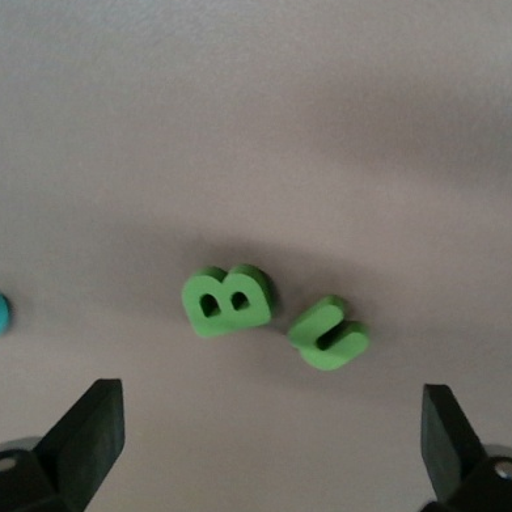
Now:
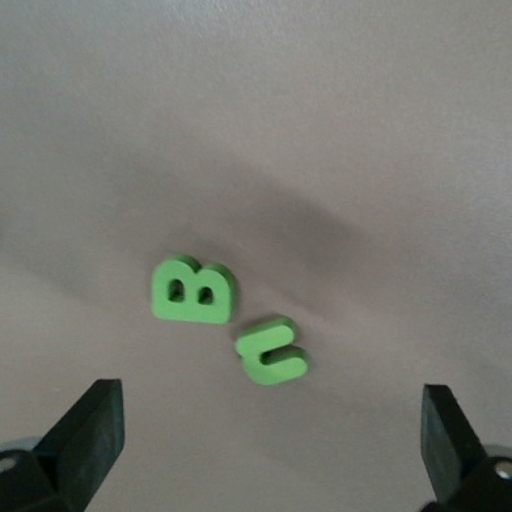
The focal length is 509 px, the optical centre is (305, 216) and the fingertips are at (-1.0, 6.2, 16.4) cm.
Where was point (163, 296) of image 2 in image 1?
[199, 315]
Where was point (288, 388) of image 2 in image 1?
[354, 367]
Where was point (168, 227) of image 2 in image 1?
[183, 245]
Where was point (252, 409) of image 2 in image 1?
[318, 399]
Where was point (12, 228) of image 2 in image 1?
[39, 296]
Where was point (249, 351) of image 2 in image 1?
[303, 341]
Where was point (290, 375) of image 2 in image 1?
[352, 353]
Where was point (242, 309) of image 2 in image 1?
[284, 302]
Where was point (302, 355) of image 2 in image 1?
[359, 328]
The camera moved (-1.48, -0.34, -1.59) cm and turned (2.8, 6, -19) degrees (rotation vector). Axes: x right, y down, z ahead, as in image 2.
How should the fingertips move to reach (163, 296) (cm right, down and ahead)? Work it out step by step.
In image 1: (199, 315)
Lens distortion: small
Without the rotation = (199, 315) rotated by (-2.8, -6, 19) degrees = (110, 293)
Shift in x = 110 − 163 = -53 px
Pixels from centre = 110 − 305 = -195 px
Depth = (focal length × move right − pixels from centre × move ahead) / shift = (509 × (-1.48) − (-195) × (-1.59)) / (-53) = (-753.32 − 310.05) / (-53) = -1063.37 / (-53) = 20.1 cm
Right of the camera = (x − centre x) × depth / focal length = (163 − 305) × 20.1 / 509 = -5.6 cm
Down from the camera = (y − centre y) × depth / focal length = (296 − 216) × 20.1 / 509 = 3.2 cm
From the fingertips = (right, down, depth) − fingertips = (-5.6, 3.2, 20.1) − (-1.0, 6.2, 16.4) = (-4.6, -3.0, 3.7) cm
Would the fingertips close on that exact spot? no
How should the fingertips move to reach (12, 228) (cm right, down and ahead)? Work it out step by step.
In image 1: (39, 296)
Lens distortion: small
Without the rotation = (39, 296) rotated by (-2.8, -6, 19) degrees = (-51, 220)
Shift in x = -51 − 12 = -63 px
Pixels from centre = -51 − 305 = -356 px
Depth = (focal length × move right − pixels from centre × move ahead) / shift = (509 × (-1.48) − (-356) × (-1.59)) / (-63) = (-753.32 − 566.04) / (-63) = -1319.36 / (-63) = 20.9 cm
Right of the camera = (x − centre x) × depth / focal length = (12 − 305) × 20.9 / 509 = -12.0 cm
Down from the camera = (y − centre y) × depth / focal length = (228 − 216) × 20.9 / 509 = 0.5 cm
From the fingertips = (right, down, depth) − fingertips = (-12.0, 0.5, 20.9) − (-1.0, 6.2, 16.4) = (-11.0, -5.7, 4.5) cm
Would the fingertips close on that exact spot? no
